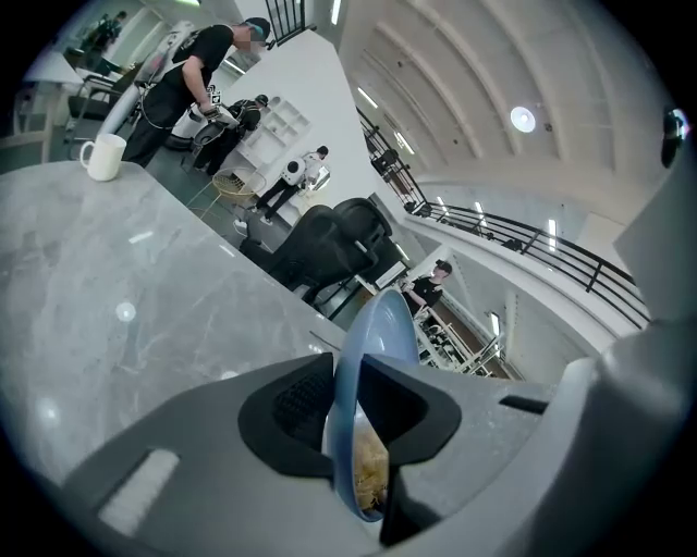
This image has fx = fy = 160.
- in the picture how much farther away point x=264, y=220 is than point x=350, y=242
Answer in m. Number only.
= 1.96
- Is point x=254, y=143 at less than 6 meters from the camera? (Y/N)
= Y.
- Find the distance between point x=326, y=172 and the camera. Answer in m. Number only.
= 2.98
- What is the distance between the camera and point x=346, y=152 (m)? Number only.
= 2.88
